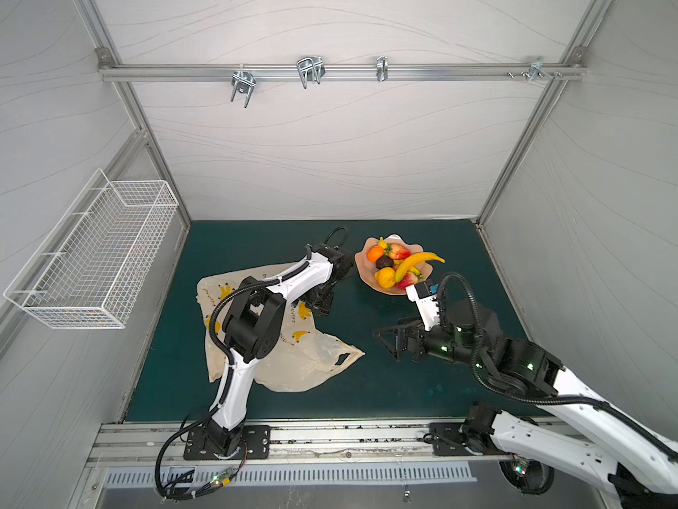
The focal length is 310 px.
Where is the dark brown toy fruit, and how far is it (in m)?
(385, 261), 1.055 m
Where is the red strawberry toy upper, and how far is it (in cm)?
(398, 252), 104.1 cm
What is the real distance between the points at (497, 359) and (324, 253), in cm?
39.1
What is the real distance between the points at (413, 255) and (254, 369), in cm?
64.2
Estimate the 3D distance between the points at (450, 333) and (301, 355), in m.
0.437
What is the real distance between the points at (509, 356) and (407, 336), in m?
0.165
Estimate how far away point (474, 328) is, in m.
0.465
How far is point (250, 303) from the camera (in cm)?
59.7
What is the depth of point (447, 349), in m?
0.555
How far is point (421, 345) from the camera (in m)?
0.582
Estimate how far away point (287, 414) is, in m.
0.820
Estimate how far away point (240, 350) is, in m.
0.585
